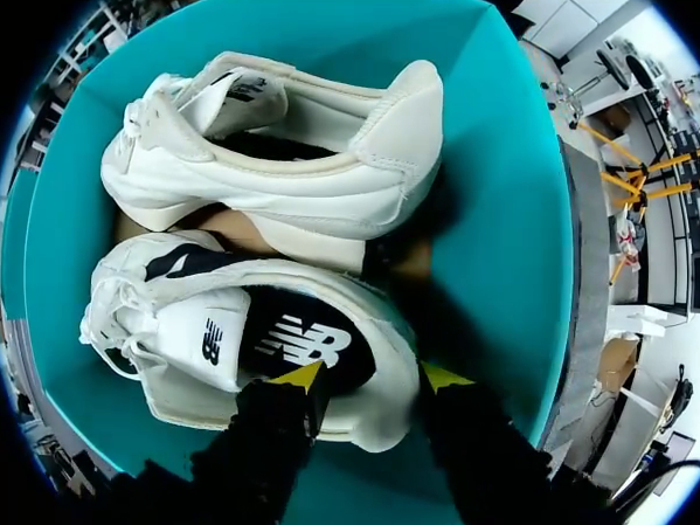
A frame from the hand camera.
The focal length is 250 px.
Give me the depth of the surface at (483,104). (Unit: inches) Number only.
4.0

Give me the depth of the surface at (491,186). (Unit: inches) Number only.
4.0

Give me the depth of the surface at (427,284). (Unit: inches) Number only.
7.5

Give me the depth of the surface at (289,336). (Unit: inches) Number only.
5.5

